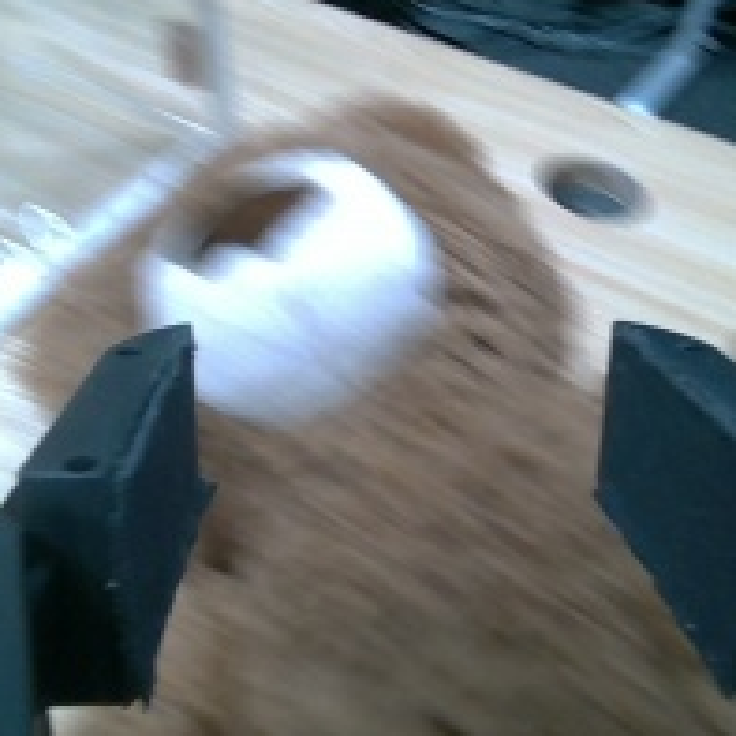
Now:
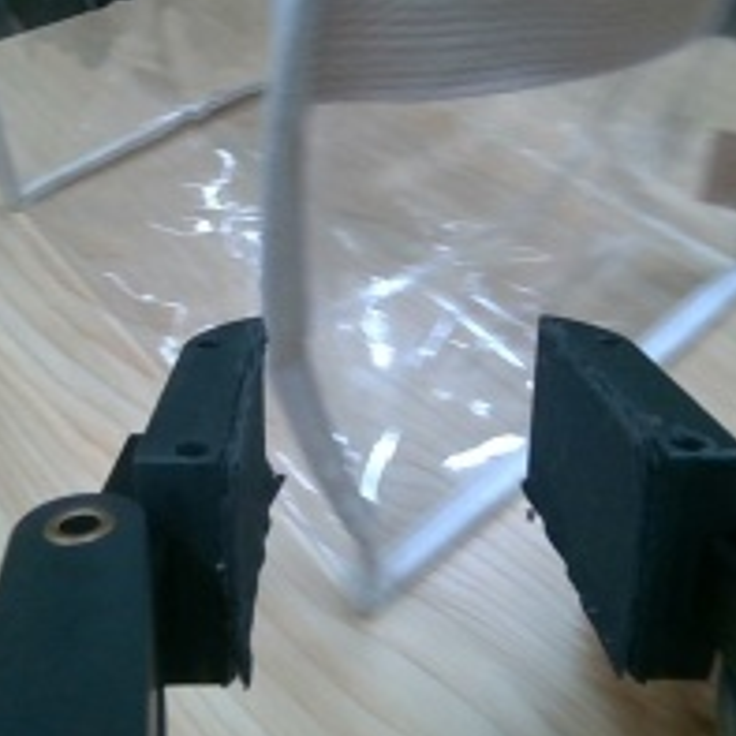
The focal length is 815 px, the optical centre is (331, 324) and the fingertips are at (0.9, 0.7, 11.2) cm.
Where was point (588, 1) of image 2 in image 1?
out of view
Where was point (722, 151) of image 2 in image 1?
[172, 38]
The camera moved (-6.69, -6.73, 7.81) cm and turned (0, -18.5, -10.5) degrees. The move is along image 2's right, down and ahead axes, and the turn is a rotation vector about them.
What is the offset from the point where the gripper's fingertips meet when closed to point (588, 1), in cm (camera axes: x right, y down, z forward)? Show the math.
Same point in image 1: out of view, so can't triangulate
Estimated depth: about 13.0 cm
Right of the camera = (x - centre x) * depth / focal length = (588 - 331) * 13.0 / 815 = 4.1 cm
Down from the camera = (y - centre y) * depth / focal length = (1 - 324) * 13.0 / 815 = -5.2 cm
From the fingertips = (right, down, depth) - fingertips = (4.1, -5.2, 13.0) - (0.9, 0.7, 11.2) = (3.2, -5.9, 1.8) cm
Between the fingers? no
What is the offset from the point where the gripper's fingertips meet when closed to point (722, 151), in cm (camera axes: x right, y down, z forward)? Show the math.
Same point in image 1: (172, 38)
Lens distortion: small
With the camera's turn undone = (172, 38) rotated by (0, 18.5, 10.5) degrees = (491, 38)
Shift in x = 491 - 722 = -231 px
Pixels from centre = 491 - 331 = 160 px
Depth = (focal length * move right - pixels from centre * move ahead) / shift = (815 * (-6.69) - 160 * 7.81) / (-231) = (-5452.35 - 1249.6) / (-231) = -6701.95 / (-231) = 29.0 cm
Right of the camera = (x - centre x) * depth / focal length = (722 - 331) * 29.0 / 815 = 13.9 cm
Down from the camera = (y - centre y) * depth / focal length = (151 - 324) * 29.0 / 815 = -6.2 cm
From the fingertips = (right, down, depth) - fingertips = (13.9, -6.2, 29.0) - (0.9, 0.7, 11.2) = (13.0, -6.9, 17.8) cm
Between the fingers? no
